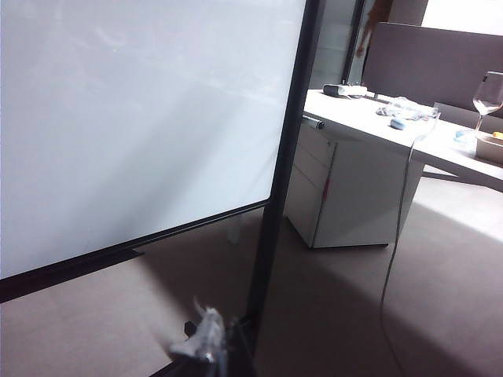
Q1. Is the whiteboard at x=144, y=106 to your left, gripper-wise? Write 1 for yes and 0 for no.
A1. 1

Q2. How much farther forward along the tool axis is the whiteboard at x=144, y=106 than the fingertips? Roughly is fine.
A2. Approximately 0.40 metres

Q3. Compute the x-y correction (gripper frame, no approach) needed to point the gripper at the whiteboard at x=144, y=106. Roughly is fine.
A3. 0.14 metres left, 0.05 metres down

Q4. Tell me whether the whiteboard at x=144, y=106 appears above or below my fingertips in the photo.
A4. Above

